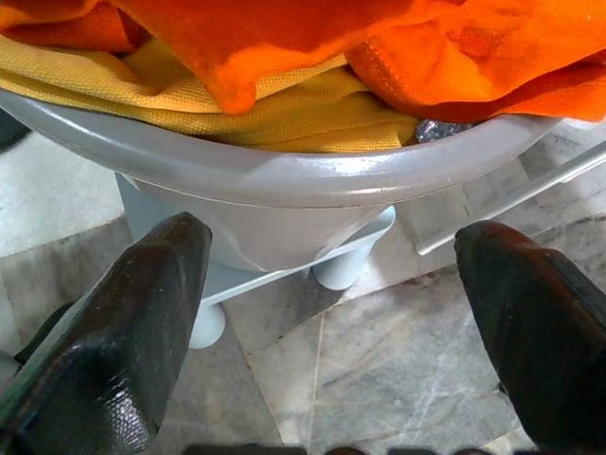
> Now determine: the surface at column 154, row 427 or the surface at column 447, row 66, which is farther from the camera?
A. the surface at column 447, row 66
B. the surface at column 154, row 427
A.
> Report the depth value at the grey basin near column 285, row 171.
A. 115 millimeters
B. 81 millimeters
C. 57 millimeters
A.
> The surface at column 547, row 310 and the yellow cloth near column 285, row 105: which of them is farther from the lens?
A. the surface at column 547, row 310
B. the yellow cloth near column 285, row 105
B.
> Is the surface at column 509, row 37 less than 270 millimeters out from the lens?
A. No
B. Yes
B.
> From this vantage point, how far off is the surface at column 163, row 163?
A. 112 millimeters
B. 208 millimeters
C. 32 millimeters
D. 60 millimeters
A.
